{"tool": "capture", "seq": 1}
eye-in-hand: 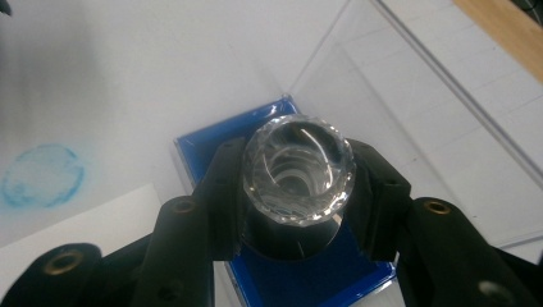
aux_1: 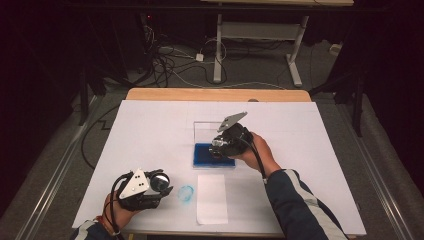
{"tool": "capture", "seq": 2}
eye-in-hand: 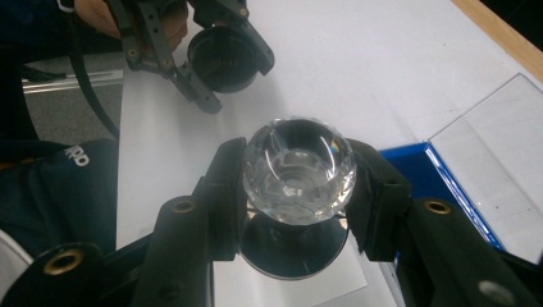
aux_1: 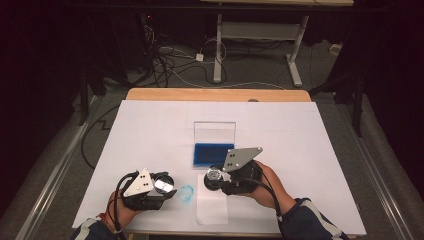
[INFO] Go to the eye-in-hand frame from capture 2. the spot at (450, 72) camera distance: 0.347 metres
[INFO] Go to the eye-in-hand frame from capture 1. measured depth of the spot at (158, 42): 0.234 metres
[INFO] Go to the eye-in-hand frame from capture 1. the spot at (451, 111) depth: 0.226 metres
